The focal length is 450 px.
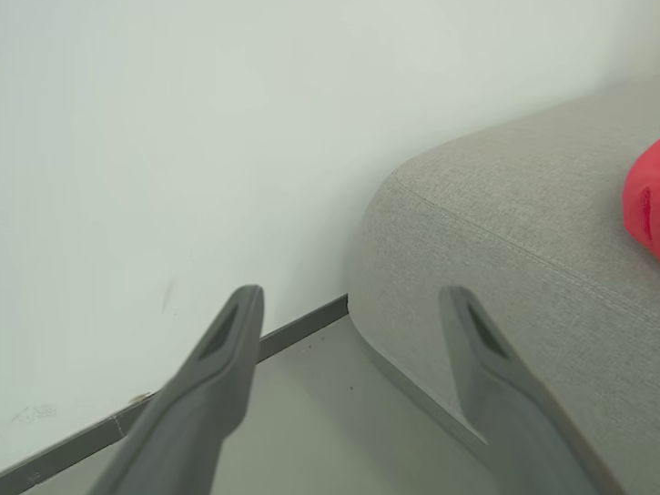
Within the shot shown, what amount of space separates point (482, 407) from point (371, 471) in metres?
0.515

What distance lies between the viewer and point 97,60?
357mm

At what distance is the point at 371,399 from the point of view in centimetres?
61.8

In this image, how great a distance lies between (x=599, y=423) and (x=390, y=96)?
16.64 inches

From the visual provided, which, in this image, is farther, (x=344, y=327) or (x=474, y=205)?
(x=344, y=327)

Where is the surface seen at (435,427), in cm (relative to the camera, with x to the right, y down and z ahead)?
(13.8, 23.6, 58.3)

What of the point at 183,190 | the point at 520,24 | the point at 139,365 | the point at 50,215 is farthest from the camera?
the point at 520,24

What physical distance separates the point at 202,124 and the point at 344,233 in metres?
0.271

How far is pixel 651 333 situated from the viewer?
11.86 inches

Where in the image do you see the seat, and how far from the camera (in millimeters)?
[598, 358], 324 millimeters

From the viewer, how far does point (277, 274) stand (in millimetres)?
602

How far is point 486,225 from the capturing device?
39.5cm

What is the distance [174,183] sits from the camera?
449 mm

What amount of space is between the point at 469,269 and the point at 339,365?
0.326 m

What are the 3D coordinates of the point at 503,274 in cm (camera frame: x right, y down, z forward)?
(14.9, 2.3, 37.7)

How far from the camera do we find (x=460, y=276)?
407mm

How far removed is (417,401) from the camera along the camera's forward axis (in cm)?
57.9

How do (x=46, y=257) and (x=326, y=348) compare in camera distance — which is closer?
(x=46, y=257)
